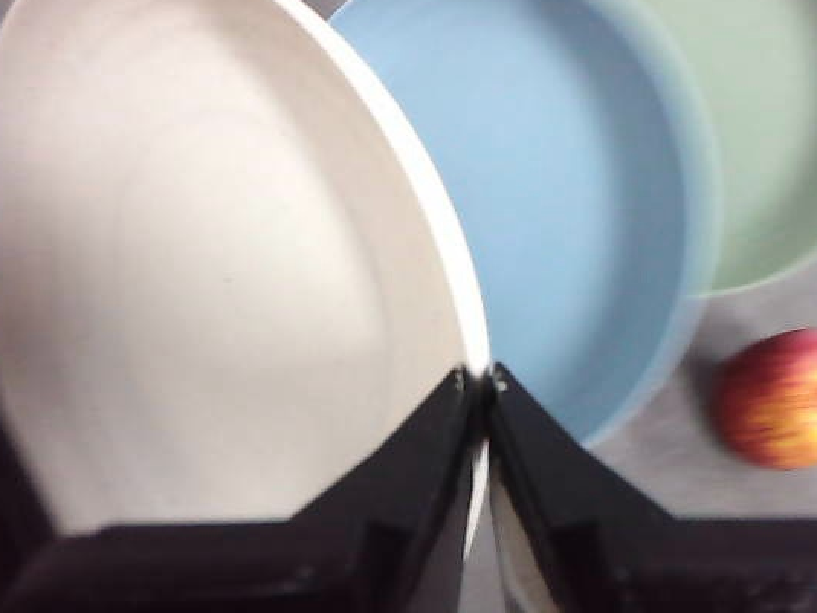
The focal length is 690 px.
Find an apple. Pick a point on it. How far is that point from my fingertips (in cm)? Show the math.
Where the fingertips would meet: at (478, 387), depth ≈ 13.3 cm
Apple: at (794, 398), depth ≈ 36.4 cm
Forward = object depth − fingertip depth = 36.4 − 13.3 = 23.1 cm
Right of the fingertips ≈ 16.5 cm
Down from the fingertips ≈ 5.2 cm
Total distance = √(forward² + right² + down²) = √(23.1² + 16.5² + 5.2²) = 28.9 cm
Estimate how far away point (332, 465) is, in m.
0.17
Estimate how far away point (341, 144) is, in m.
0.15
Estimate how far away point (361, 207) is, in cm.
15.1
